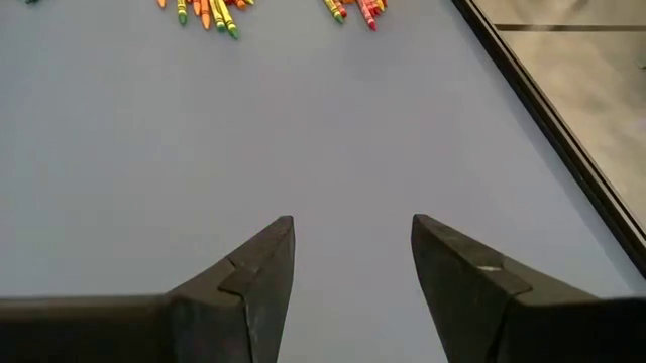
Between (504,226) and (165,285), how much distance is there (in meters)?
0.306

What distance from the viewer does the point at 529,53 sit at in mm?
2149

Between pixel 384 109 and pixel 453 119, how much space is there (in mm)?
87

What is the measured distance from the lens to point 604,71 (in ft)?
7.360

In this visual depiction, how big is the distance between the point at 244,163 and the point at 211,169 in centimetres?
2.9

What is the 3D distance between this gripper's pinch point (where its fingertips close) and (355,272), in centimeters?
16.8

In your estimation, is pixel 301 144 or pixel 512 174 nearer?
pixel 301 144

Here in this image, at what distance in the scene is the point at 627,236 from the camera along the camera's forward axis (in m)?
0.339

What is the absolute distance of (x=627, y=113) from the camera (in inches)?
80.44

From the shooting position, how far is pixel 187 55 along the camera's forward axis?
34.2 cm

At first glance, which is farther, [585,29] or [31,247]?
[585,29]

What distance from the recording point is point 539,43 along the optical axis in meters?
2.246

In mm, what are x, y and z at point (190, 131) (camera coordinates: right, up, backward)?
(-119, 43, -298)

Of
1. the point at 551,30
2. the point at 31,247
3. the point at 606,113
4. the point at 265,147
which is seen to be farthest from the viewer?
the point at 551,30

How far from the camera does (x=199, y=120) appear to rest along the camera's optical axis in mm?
306

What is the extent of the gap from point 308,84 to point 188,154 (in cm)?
15.0

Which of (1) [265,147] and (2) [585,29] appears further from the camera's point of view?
(2) [585,29]

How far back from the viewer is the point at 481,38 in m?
0.475

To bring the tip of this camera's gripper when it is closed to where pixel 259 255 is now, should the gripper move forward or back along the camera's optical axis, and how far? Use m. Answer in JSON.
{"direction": "back", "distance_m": 0.033}

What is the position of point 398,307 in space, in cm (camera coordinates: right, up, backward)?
(6.1, -10.1, -26.0)

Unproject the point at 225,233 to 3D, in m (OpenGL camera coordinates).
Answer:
(-0.075, -0.043, -0.259)

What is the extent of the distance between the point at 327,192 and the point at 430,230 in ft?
0.681

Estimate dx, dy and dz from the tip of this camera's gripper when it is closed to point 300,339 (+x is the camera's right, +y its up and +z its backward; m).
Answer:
(-0.026, -0.095, -0.124)

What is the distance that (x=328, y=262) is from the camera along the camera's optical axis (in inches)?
10.45

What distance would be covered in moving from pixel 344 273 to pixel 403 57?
292mm

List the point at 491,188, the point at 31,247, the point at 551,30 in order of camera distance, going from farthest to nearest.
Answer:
the point at 551,30, the point at 491,188, the point at 31,247

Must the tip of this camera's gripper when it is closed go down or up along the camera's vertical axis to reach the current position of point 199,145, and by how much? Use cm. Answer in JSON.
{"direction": "up", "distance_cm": 4.9}
